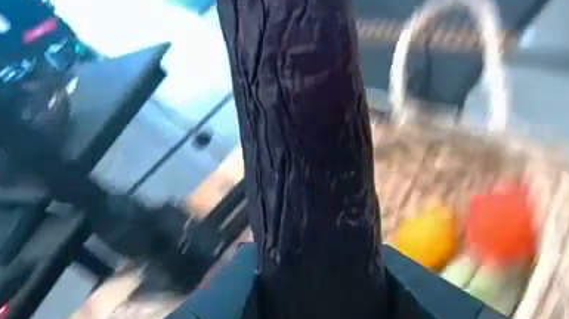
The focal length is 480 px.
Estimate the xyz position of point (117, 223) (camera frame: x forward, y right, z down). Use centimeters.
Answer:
(62.6, -22.2, 8.5)

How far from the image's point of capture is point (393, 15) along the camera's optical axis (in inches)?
99.87

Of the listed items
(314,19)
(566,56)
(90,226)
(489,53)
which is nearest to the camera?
(314,19)

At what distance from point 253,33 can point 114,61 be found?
1154mm

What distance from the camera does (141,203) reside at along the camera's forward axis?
2.186 ft

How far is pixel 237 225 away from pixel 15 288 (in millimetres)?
439

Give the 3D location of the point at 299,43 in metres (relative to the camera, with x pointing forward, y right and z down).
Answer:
(0.081, 0.002, -0.019)

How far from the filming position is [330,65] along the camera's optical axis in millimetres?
81

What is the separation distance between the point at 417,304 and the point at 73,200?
0.590 metres

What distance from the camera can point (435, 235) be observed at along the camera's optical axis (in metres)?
0.451

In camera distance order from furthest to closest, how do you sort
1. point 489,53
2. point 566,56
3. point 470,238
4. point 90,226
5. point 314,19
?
point 566,56, point 90,226, point 470,238, point 489,53, point 314,19

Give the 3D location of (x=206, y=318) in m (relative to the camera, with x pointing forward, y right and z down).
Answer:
(0.068, -0.011, 0.023)

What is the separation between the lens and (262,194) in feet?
0.279

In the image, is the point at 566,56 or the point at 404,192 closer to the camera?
the point at 404,192

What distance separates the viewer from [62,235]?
0.874 meters

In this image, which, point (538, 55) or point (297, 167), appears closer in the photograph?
point (297, 167)

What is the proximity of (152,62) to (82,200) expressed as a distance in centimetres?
52.0

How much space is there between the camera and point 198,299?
75 mm

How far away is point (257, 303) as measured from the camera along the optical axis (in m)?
0.084

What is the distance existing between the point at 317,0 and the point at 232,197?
697mm

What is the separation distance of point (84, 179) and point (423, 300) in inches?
23.13

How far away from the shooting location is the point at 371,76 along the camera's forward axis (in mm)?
2267

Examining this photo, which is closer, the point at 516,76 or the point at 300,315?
the point at 300,315
